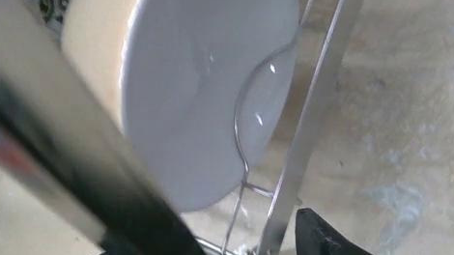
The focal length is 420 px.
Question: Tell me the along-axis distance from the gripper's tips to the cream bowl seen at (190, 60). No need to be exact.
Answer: ~0.03 m

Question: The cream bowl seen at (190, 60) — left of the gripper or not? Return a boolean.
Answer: True

